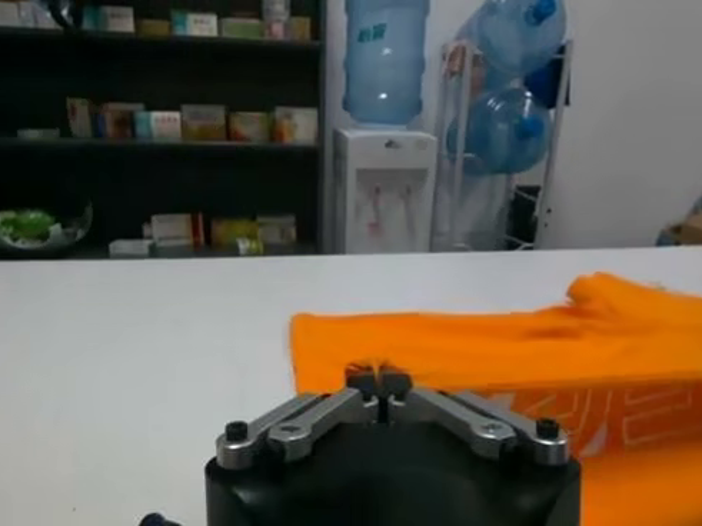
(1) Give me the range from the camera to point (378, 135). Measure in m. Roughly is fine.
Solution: 1.5
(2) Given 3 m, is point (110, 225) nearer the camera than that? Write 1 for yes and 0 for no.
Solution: 1
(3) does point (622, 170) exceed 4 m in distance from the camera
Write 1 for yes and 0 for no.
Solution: 0
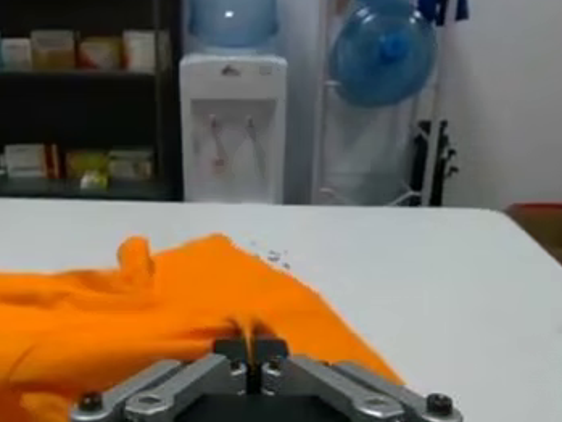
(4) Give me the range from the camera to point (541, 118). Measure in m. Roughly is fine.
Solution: 1.9
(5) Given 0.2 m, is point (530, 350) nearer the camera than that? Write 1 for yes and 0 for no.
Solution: 0
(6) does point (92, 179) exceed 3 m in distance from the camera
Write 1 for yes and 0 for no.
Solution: 0
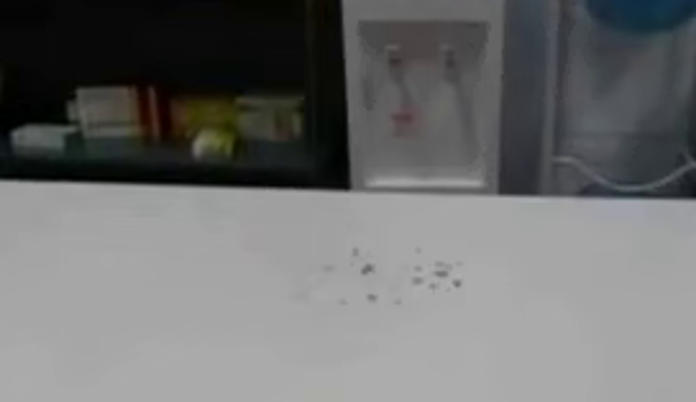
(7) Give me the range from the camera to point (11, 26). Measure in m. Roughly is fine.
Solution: 2.1
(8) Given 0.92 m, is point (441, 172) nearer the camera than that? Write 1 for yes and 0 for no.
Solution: 0
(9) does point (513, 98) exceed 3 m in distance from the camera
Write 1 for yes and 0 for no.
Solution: 0
